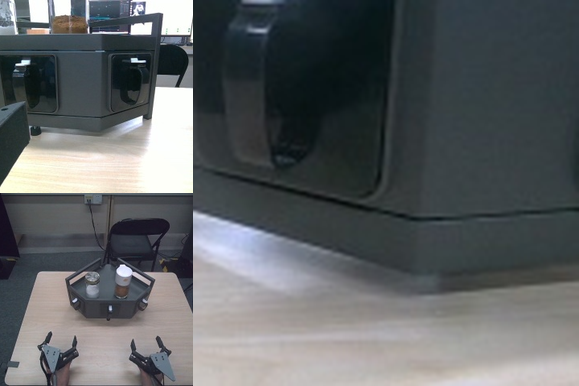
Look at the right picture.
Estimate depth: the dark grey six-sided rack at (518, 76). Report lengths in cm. 23.4 cm
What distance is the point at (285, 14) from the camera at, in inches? 8.4 in
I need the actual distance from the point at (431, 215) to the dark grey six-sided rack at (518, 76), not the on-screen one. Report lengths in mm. 52 mm
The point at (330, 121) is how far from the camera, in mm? 238 mm
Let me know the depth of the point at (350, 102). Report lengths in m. 0.232 m
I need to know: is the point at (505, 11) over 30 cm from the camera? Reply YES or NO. NO
